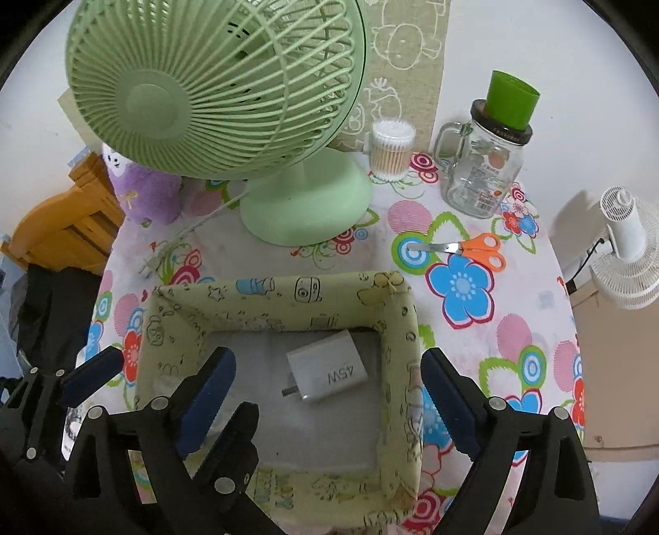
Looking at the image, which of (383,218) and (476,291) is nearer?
(476,291)

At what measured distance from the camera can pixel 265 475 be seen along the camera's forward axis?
0.151 m

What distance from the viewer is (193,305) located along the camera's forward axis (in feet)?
0.599

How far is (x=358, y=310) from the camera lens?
0.181 m

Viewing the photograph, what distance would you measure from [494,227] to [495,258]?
0.167ft

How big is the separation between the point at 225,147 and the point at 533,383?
13.75 inches

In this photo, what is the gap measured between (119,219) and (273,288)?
1.556 feet

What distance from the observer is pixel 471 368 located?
0.694 ft

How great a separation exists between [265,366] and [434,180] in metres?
0.319

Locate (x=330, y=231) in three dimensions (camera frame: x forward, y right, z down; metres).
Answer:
(0.286, 0.003, -0.058)

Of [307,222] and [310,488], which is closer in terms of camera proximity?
[310,488]

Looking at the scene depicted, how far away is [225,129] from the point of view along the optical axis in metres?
0.111

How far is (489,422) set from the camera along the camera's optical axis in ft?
0.203

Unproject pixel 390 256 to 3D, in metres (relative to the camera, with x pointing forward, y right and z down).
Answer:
(0.273, 0.069, -0.028)

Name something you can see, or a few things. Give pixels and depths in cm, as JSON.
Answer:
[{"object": "box", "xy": [402, 329], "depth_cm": 14.7}, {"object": "charger", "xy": [326, 366], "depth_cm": 19.5}, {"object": "scissors", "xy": [474, 248], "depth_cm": 26.7}]

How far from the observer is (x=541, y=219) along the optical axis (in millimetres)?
277

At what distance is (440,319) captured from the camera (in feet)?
0.777

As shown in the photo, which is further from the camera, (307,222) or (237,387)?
(307,222)
